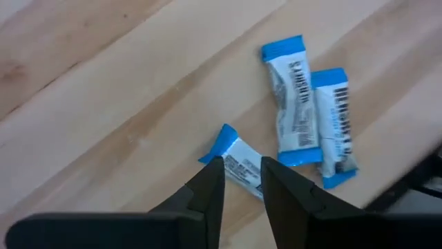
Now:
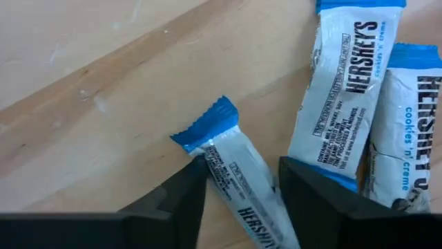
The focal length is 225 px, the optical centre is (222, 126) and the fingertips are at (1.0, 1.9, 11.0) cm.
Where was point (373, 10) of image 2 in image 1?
[293, 55]
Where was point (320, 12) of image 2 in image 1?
[268, 61]
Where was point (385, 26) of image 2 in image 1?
[303, 62]
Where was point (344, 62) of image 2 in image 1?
[294, 87]
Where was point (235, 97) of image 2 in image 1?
[231, 121]
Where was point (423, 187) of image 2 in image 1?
[349, 153]
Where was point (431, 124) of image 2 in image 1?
[347, 115]
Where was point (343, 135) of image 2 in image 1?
[306, 126]
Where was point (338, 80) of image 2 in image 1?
[295, 98]
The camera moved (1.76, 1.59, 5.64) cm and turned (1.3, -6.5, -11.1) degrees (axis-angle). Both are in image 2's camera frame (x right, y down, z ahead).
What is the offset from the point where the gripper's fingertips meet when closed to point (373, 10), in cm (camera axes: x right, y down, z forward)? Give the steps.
Same point in image 1: (293, 55)
Lens distortion: small
Without the rotation = (293, 55) rotated by (-1.3, 6.5, 11.1) degrees = (334, 75)
Shift in y = 75 - 10 = 65 px
Pixels from centre = 75 - 126 = -51 px
Depth = (focal length * move down - pixels from centre * move ahead) / shift = (225 * 1.59 - (-51) * 5.64) / 65 = (357.75 - (-287.64)) / 65 = 645.39 / 65 = 9.9 cm
Right of the camera = (x - centre x) * depth / focal length = (373 - 222) * 9.9 / 225 = 6.6 cm
Down from the camera = (y - centre y) * depth / focal length = (10 - 126) * 9.9 / 225 = -5.1 cm
From the fingertips = (right, down, depth) - fingertips = (6.6, -5.1, 9.9) - (1.0, 1.9, 11.0) = (5.6, -7.0, -1.1) cm
Between the fingers? no
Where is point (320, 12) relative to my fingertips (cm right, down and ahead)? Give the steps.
Same point in image 1: (268, 61)
Lens distortion: small
Without the rotation = (268, 61) rotated by (-1.3, 6.5, 11.1) degrees = (306, 77)
Shift in y = 77 - 12 = 65 px
Pixels from centre = 77 - 126 = -49 px
Depth = (focal length * move down - pixels from centre * move ahead) / shift = (225 * 1.59 - (-49) * 5.64) / 65 = (357.75 - (-276.36)) / 65 = 634.11 / 65 = 9.8 cm
Right of the camera = (x - centre x) * depth / focal length = (320 - 222) * 9.8 / 225 = 4.3 cm
Down from the camera = (y - centre y) * depth / focal length = (12 - 126) * 9.8 / 225 = -5.0 cm
From the fingertips = (right, down, depth) - fingertips = (4.3, -5.0, 9.8) - (1.0, 1.9, 11.0) = (3.3, -6.9, -1.2) cm
Between the fingers? no
